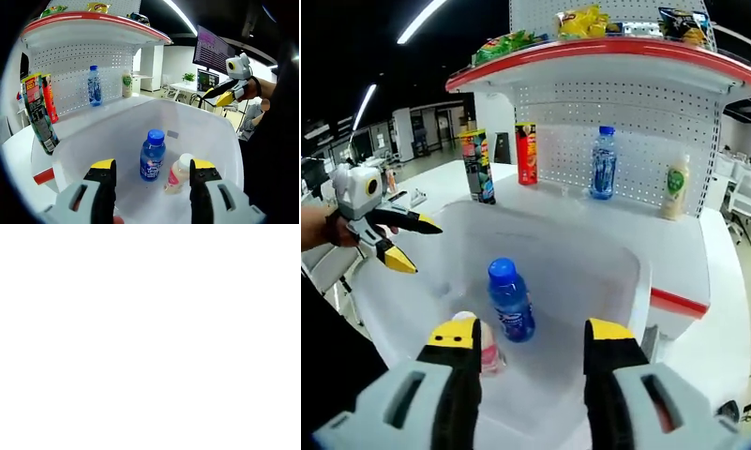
Straight-line distance, the small pink bottle at pixel (178, 174) to the blue bottle at pixel (151, 156)? Reply in plain English.
Answer:
Around 79 millimeters, point to point.
Straight-line distance, the spot at (174, 194) to the basket at pixel (205, 126)? Reply in plain English.
Answer:
Around 265 millimeters, point to point.
Straight-line distance, the spot at (168, 123) to the spot at (183, 34)? Reply in plain English.
Answer:
Around 4386 millimeters, point to point.
Straight-line distance, the spot at (171, 65) to the spot at (89, 184)? Reply in plain English.
Answer:
Around 5366 millimeters, point to point.
Straight-line distance, the spot at (182, 171) to the spot at (82, 156)? Reply in plain English.
Answer:
Around 223 millimeters, point to point.
In this image, which is closer: the blue bottle at pixel (151, 156) or the basket at pixel (205, 126)? Reply in plain English.
Answer:
The blue bottle is closer.
what depth is the spot at (183, 34) at
Reply in plain English.
Answer:
It's 2985 millimeters away.
